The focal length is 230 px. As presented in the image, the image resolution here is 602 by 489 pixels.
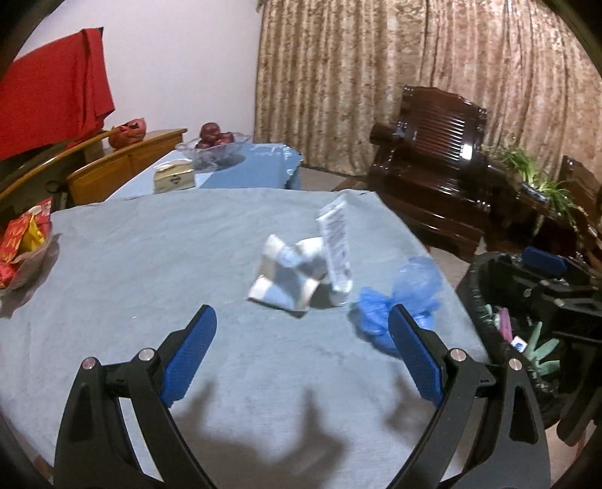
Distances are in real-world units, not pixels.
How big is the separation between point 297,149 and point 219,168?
1.764 meters

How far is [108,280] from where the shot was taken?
0.278m

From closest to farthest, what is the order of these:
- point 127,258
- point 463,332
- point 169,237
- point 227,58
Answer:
point 463,332 → point 127,258 → point 169,237 → point 227,58

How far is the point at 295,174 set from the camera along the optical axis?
1.082 metres

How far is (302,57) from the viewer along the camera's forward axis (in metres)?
1.688

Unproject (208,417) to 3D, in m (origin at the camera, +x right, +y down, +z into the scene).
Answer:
(-0.087, 0.158, 0.158)

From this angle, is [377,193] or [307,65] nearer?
[377,193]

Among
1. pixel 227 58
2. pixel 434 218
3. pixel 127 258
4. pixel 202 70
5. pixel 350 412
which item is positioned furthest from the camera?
pixel 227 58

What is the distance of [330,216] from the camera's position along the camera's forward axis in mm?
213

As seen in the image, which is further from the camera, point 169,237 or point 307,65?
point 307,65

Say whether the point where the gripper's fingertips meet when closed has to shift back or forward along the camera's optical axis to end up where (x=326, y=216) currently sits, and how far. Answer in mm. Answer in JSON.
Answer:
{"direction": "forward", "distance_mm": 78}

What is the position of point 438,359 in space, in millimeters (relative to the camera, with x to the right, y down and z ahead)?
(50, 41, 67)

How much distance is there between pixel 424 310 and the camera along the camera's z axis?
21.8 cm

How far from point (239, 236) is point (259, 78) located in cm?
245.8

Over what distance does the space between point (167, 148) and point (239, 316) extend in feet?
4.415

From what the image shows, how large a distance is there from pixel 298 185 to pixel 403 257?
88.9cm

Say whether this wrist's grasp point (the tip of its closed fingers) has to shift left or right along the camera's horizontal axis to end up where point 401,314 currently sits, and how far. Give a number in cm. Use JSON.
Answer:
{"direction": "right", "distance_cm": 4.7}

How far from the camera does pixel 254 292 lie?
272 mm

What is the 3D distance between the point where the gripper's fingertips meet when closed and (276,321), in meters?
0.139

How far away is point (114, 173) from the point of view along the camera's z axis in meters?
0.872

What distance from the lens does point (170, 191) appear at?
20.67 inches

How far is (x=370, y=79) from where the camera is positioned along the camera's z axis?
1592mm

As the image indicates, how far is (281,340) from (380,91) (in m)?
2.118

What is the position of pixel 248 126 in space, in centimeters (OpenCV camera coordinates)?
(-59.8, -132.7, 226.2)

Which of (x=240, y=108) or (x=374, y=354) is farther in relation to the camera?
(x=240, y=108)

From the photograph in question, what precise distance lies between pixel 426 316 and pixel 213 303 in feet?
0.830

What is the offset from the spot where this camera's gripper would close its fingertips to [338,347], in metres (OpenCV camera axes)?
(0.039, 0.073, 0.100)
